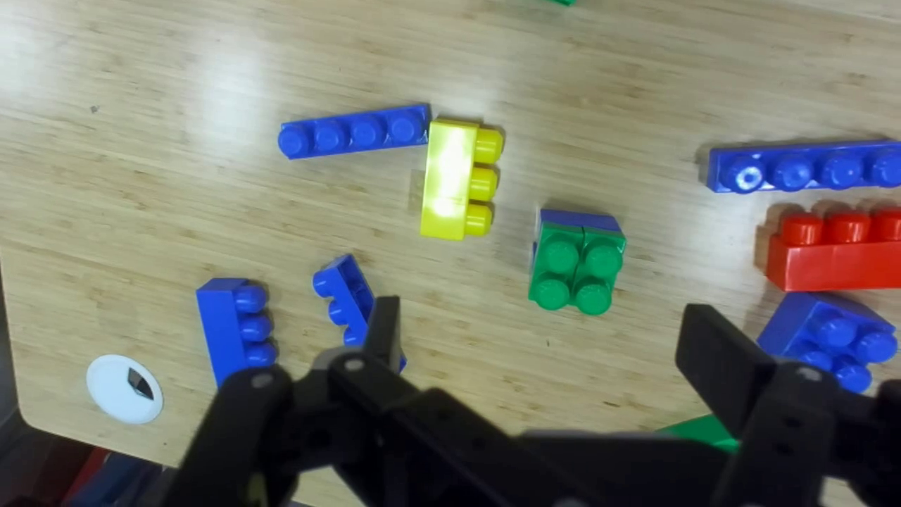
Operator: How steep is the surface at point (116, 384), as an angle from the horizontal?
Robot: about 0 degrees
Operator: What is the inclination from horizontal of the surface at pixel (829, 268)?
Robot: about 1 degree
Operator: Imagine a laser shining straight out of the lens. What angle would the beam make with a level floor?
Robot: about 67 degrees
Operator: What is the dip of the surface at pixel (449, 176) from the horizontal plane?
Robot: about 0 degrees
